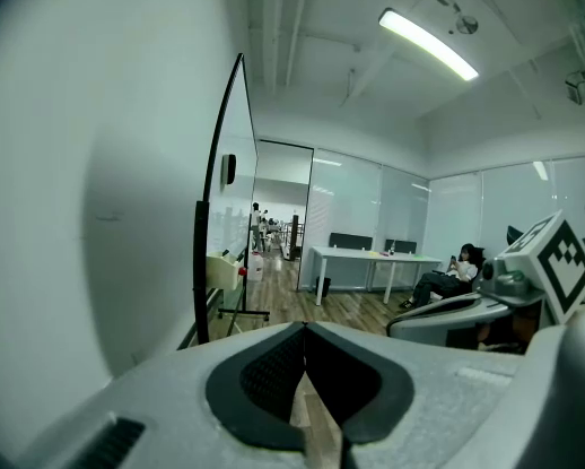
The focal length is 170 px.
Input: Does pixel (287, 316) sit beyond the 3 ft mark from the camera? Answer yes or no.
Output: yes
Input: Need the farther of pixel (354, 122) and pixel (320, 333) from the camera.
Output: pixel (354, 122)
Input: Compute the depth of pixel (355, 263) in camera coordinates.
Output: 9.4 ft
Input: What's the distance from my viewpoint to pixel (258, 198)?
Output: 10.9 ft
